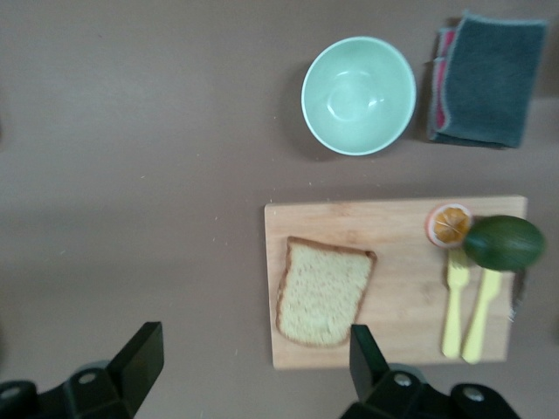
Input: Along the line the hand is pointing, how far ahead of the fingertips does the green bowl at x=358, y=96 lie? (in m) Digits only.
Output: 0.250
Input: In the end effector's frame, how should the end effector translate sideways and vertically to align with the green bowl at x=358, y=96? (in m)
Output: right 0.103, up 0.166
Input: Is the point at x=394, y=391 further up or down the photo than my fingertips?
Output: down
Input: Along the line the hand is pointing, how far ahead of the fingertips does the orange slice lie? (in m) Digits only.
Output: 0.262
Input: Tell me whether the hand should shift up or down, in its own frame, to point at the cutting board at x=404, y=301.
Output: down
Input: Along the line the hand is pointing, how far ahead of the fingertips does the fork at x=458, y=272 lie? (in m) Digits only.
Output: 0.268
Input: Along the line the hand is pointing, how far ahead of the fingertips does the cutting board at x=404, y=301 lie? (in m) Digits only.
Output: 0.283
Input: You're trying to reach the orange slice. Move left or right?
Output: right
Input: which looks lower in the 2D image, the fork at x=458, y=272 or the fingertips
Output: the fingertips
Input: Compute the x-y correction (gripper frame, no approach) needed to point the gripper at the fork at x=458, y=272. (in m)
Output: right 0.245, down 0.053
